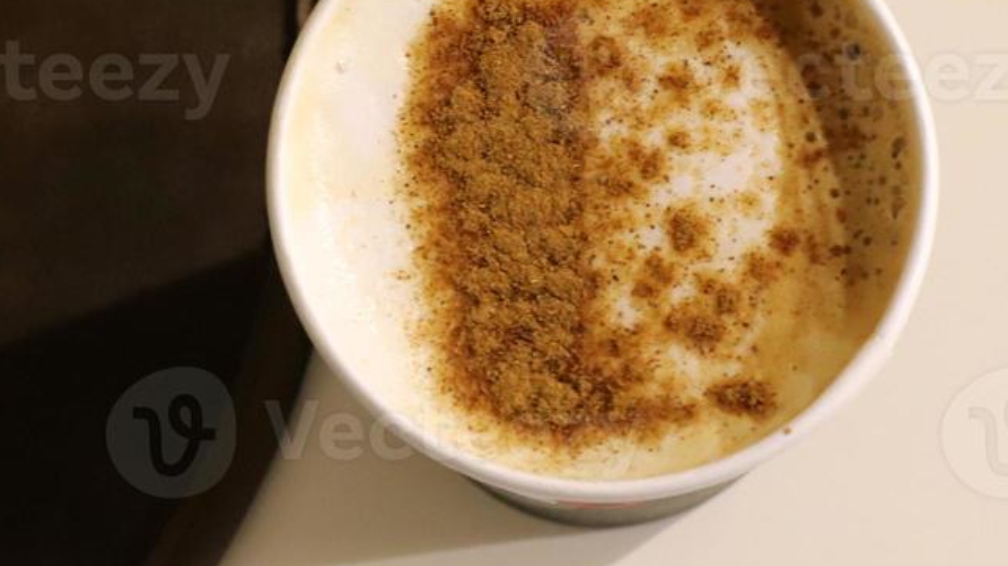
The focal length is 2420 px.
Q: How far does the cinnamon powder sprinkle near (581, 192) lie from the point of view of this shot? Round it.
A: 32 cm
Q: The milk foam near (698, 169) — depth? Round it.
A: 32 cm
